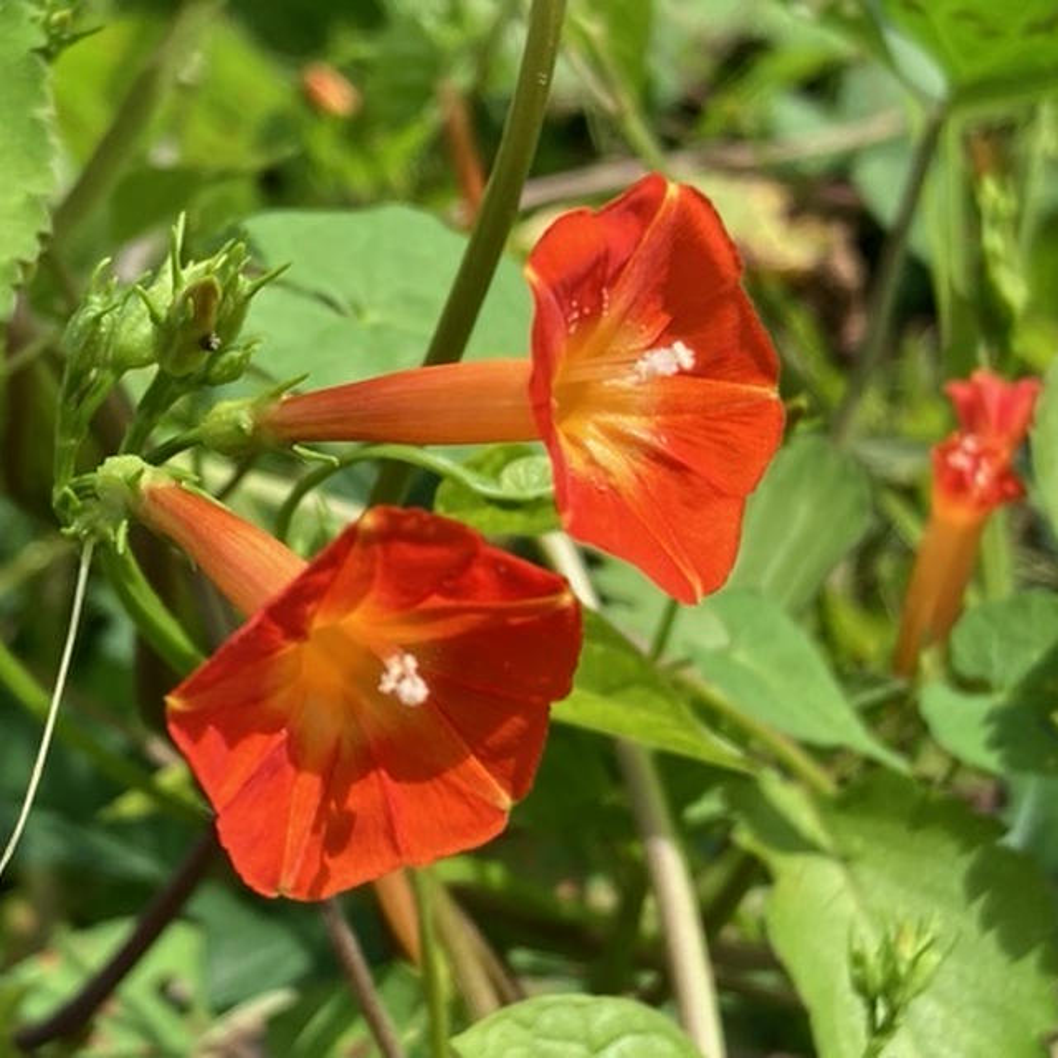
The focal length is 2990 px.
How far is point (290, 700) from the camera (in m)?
0.174
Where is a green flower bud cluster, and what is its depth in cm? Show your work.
Position in the image: (157, 338)
Opposite edges: (55, 473), (247, 258)
Apparent size = √((247 - 55)² + (473 - 258)²) = 288 px
True size ≈ 1.8 cm
Depth = focal length × true size / apparent size = 2990 × 1.8 / 288 = 18.7 cm
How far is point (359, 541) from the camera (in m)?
0.165
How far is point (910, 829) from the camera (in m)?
0.228
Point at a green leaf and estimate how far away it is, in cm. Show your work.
Position in the image: (367, 295)
Opposite edges: (262, 291), (526, 301)
Apparent size = √((526 - 262)² + (301 - 291)²) = 264 px
True size ≈ 2.1 cm
Depth = focal length × true size / apparent size = 2990 × 2.1 / 264 = 23.8 cm
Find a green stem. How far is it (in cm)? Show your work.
Position in the image: (888, 275)
Opposite edges: (842, 440), (938, 106)
Apparent size = √((938 - 842)² + (440 - 106)²) = 348 px
True size ≈ 3.2 cm
Depth = focal length × true size / apparent size = 2990 × 3.2 / 348 = 27.5 cm
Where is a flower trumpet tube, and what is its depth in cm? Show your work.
Position in the image: (607, 389)
Opposite edges: (255, 414), (776, 374)
Apparent size = √((776 - 255)² + (414 - 374)²) = 523 px
True size ≈ 3.2 cm
Depth = focal length × true size / apparent size = 2990 × 3.2 / 523 = 18.3 cm
